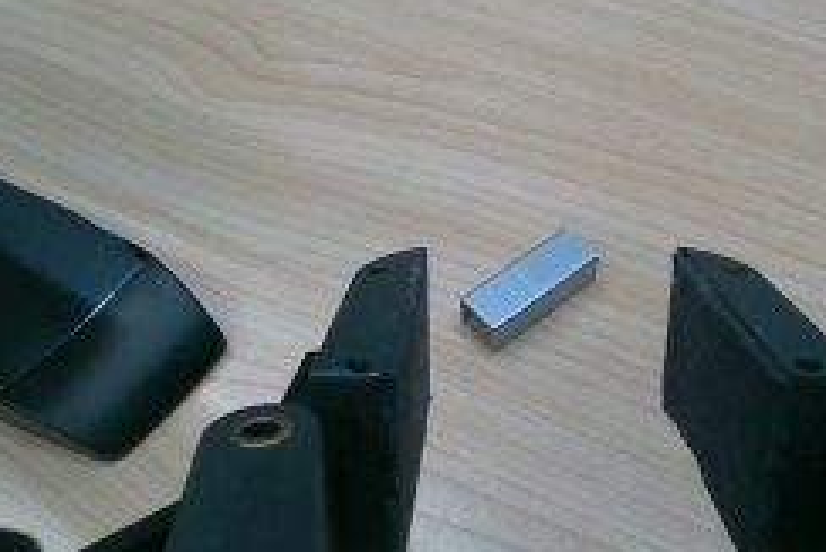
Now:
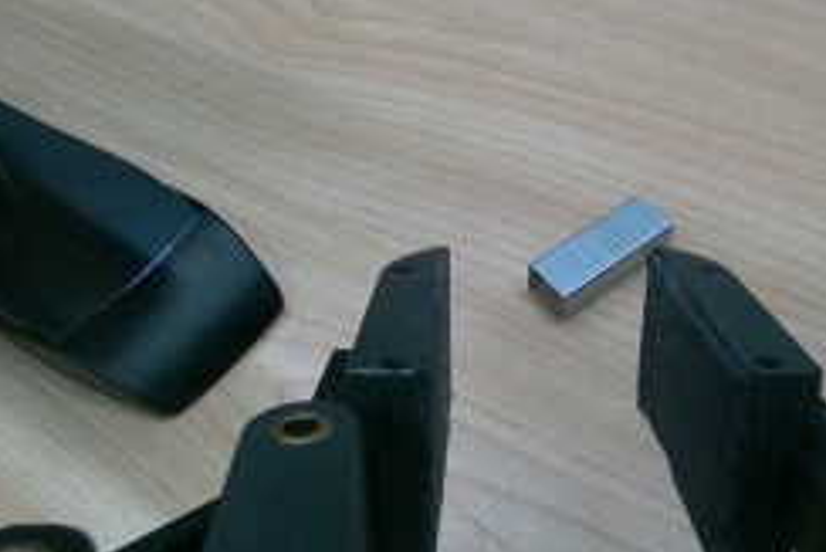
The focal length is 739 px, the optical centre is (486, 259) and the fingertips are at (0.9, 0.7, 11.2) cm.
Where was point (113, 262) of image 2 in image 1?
[56, 310]
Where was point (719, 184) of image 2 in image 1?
[644, 214]
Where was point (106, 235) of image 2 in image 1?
[50, 283]
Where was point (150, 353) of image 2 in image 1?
[94, 399]
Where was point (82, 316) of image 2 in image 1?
[25, 364]
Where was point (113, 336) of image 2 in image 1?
[56, 384]
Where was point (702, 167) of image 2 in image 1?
[628, 198]
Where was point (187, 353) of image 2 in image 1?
[131, 397]
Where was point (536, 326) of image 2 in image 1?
[468, 358]
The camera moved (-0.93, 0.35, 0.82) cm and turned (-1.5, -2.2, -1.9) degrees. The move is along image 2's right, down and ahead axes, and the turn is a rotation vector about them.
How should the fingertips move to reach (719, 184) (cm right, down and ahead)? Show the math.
In image 1: (644, 214)
Lens distortion: small
Corrected for the turn = (644, 214) rotated by (1.5, 2.2, 1.9) degrees = (676, 200)
Disparity in x = 676 - 719 = -43 px
Pixels from centre = 676 - 486 = 190 px
Depth = (focal length * move right - pixels from centre * move ahead) / disparity = (739 * (-0.93) - 190 * 0.82) / (-43) = (-687.27 - 155.8) / (-43) = -843.07 / (-43) = 19.6 cm
Right of the camera = (x - centre x) * depth / focal length = (719 - 486) * 19.6 / 739 = 6.2 cm
Down from the camera = (y - centre y) * depth / focal length = (184 - 259) * 19.6 / 739 = -2.0 cm
Offset = (right, down, depth) - fingertips = (6.2, -2.0, 19.6) - (0.9, 0.7, 11.2) = (5.3, -2.7, 8.4) cm
If I closed now, would that point be between the fingertips? no
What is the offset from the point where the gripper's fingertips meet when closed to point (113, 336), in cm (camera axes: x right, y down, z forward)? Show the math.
In image 1: (56, 384)
Lens distortion: small
Corrected for the turn = (56, 384) rotated by (1.5, 2.2, 1.9) degrees = (91, 348)
Disparity in x = 91 - 113 = -22 px
Pixels from centre = 91 - 486 = -395 px
Depth = (focal length * move right - pixels from centre * move ahead) / disparity = (739 * (-0.93) - (-395) * 0.82) / (-22) = (-687.27 - (-323.9)) / (-22) = -363.37 / (-22) = 16.5 cm
Right of the camera = (x - centre x) * depth / focal length = (113 - 486) * 16.5 / 739 = -8.3 cm
Down from the camera = (y - centre y) * depth / focal length = (336 - 259) * 16.5 / 739 = 1.7 cm
Offset = (right, down, depth) - fingertips = (-8.3, 1.7, 16.5) - (0.9, 0.7, 11.2) = (-9.2, 1.0, 5.3) cm
If I closed now, would that point be between the fingertips? no
